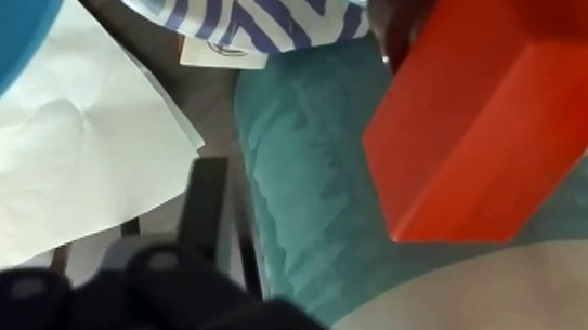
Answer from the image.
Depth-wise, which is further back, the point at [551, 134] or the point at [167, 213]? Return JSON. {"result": "point at [167, 213]"}
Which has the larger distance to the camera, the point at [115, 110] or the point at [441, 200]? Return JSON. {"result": "point at [115, 110]"}
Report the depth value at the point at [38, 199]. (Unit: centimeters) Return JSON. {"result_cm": 32.9}
